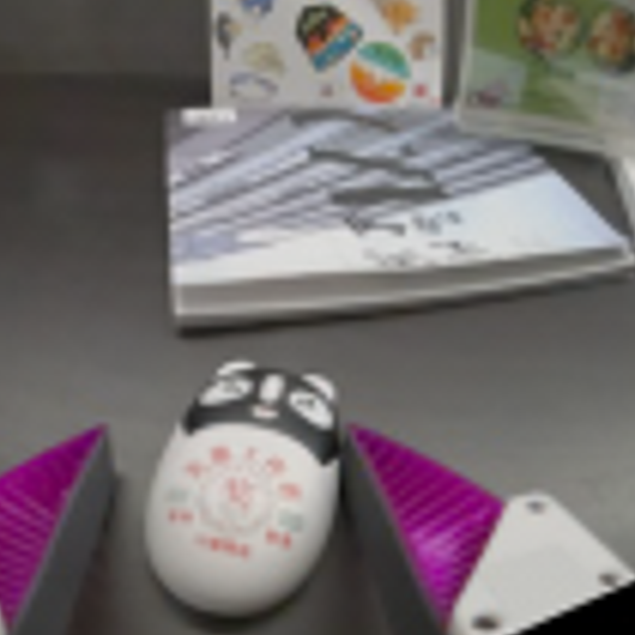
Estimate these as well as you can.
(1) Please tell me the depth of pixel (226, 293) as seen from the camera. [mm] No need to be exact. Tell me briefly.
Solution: 249 millimetres or so.
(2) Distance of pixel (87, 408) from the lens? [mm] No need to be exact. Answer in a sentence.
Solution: The depth is 213 millimetres.
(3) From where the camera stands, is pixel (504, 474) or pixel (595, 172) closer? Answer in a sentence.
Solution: Pretty sure it's pixel (504, 474).
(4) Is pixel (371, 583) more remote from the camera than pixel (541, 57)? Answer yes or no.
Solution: No.
